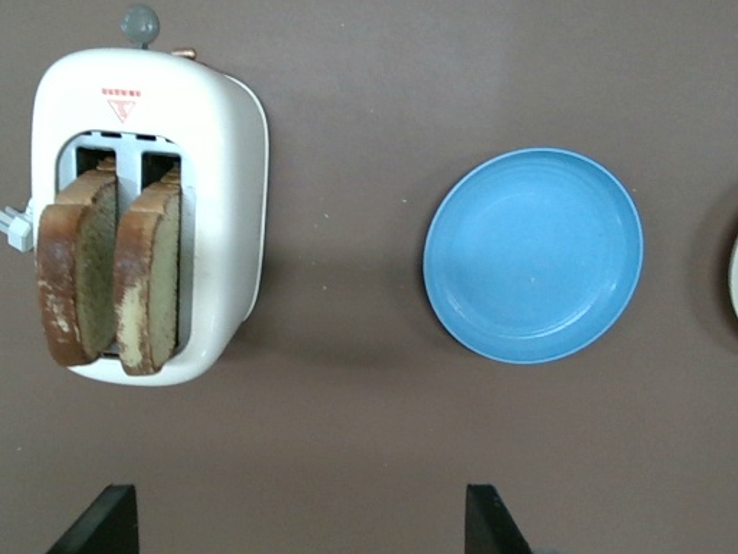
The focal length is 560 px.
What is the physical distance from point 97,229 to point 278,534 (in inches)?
16.38

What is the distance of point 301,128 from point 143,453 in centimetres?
36.9

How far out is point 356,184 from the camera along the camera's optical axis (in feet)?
1.686

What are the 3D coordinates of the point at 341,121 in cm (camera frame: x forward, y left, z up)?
(50.1, 2.5, 13.9)

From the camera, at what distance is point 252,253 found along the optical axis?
457 millimetres

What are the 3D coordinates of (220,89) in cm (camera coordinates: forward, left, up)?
(35.4, 9.5, 12.0)

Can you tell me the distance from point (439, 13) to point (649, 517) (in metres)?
0.554

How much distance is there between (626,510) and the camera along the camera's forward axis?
603mm

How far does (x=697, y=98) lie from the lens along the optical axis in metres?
0.511

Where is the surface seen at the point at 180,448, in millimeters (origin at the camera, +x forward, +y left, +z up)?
(566, 196, -178)

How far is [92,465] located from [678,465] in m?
0.614

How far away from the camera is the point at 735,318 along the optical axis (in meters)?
0.559

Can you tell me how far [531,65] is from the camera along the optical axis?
1.633ft

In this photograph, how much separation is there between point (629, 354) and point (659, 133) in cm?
21.2

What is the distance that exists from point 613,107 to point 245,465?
0.497 meters

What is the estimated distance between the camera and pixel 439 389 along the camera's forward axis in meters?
0.563

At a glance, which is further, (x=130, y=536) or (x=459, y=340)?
(x=459, y=340)

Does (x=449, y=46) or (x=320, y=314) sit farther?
(x=320, y=314)

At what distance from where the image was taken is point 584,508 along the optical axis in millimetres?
601

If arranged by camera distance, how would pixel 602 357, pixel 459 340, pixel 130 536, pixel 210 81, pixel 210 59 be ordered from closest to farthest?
1. pixel 130 536
2. pixel 210 81
3. pixel 210 59
4. pixel 459 340
5. pixel 602 357

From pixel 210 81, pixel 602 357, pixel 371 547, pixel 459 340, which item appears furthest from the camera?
pixel 371 547

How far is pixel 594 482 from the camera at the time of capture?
594 millimetres

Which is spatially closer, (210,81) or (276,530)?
(210,81)
